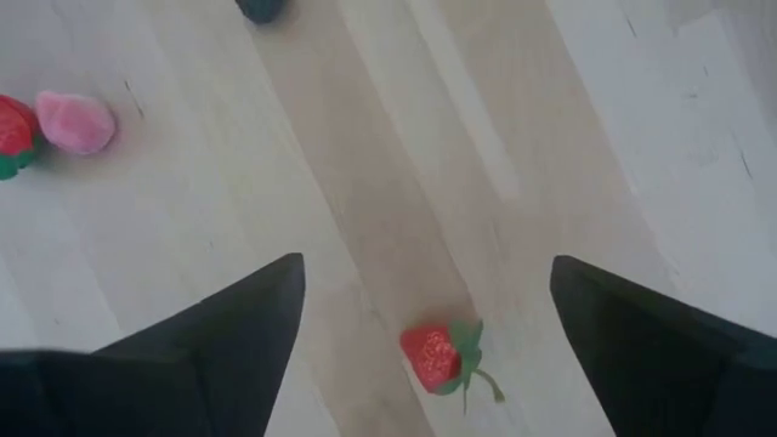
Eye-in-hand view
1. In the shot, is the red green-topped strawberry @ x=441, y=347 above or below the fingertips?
below
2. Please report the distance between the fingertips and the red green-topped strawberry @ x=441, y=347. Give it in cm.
around 7.6cm
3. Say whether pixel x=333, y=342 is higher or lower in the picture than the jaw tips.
lower
